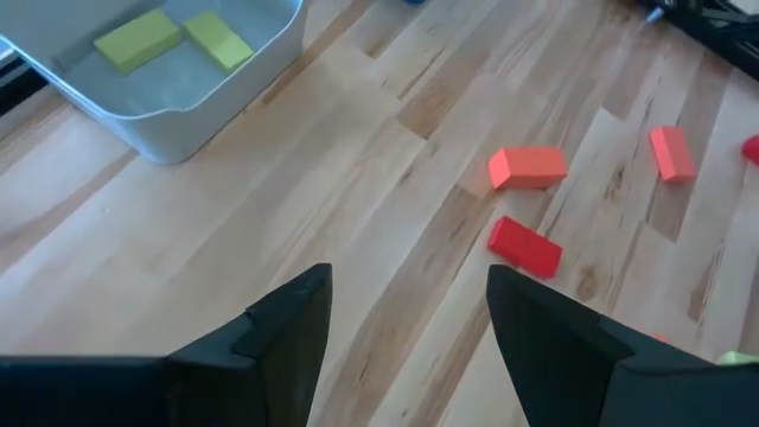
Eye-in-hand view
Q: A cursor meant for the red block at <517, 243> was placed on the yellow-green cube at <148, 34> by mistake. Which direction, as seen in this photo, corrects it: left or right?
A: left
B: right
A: B: right
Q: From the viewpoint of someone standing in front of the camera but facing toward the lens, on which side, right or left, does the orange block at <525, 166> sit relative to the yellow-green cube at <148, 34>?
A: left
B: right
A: A: left
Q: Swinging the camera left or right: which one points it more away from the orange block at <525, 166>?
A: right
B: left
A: B: left
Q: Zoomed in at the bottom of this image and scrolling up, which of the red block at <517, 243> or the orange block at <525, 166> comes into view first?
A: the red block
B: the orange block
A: A: the red block
